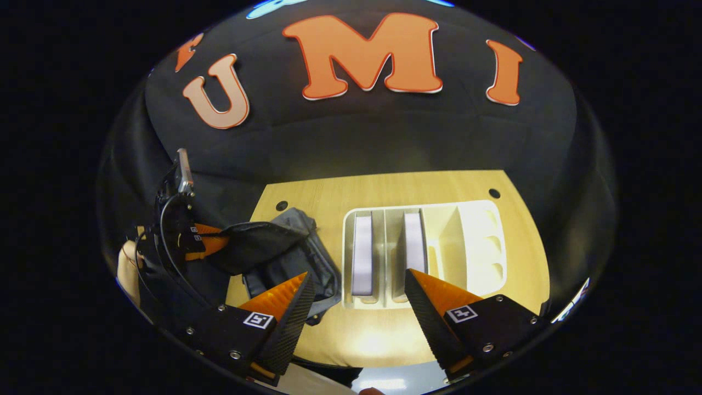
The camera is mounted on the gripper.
(1) Where in the image do you see the schoolbag, and how far from the camera (in centimeters)? Answer 'N/A' if you can't see it.
Solution: (290, 258), 49.0 centimetres
(2) Locate a bookshelf and estimate the distance from the camera (centimeters). Answer 'N/A' if you can't see it.
Solution: (472, 247), 29.1 centimetres
(3) what depth is the spot at pixel (296, 150) at
Solution: ~56.3 centimetres
